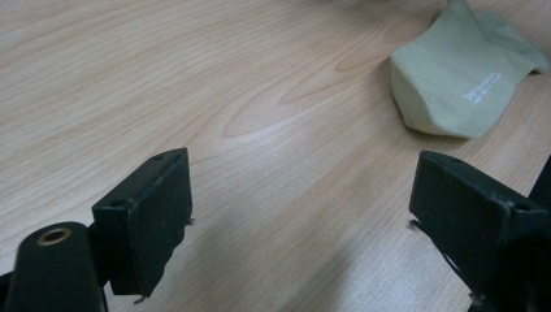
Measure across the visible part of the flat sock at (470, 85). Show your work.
Physical size ≈ 8.4 cm
Endpoints: (420, 36), (501, 115)
Size in the image = √((501 - 420)² + (115 - 36)²) = 113 px
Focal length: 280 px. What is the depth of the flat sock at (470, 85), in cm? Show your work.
Depth = focal length · physical size / size in the image = 280 · 8.4 / 113 = 20.8 cm
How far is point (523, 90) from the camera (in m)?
0.202
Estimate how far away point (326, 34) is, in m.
0.202
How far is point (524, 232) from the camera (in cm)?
6.1
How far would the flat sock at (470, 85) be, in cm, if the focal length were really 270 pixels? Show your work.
Depth = focal length · physical size / size in the image = 270 · 8.4 / 113 = 20.1 cm
